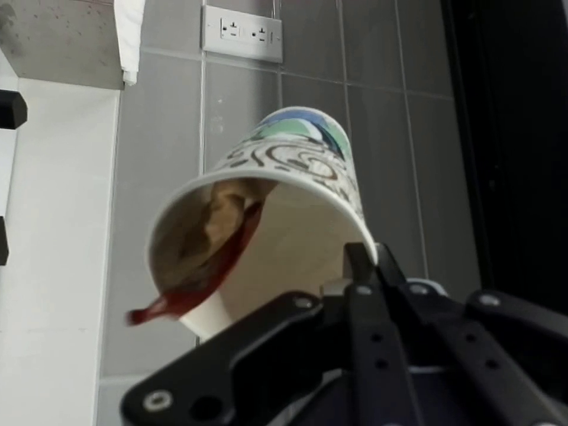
Which one is farther, camera-wise: the spot at (x=122, y=108) or the spot at (x=460, y=145)?
=> the spot at (x=460, y=145)
For the spot at (x=284, y=276) and the spot at (x=349, y=64), whose distance to the camera is larger?
=> the spot at (x=349, y=64)
Which of the spot at (x=95, y=151) and the spot at (x=420, y=397) is at the greater distance from the camera?
=> the spot at (x=95, y=151)
The spot at (x=101, y=284) is how far from the camera?
=> 479 millimeters
dist the spot at (x=460, y=145) to the spot at (x=420, y=397)?
=> 650 millimeters
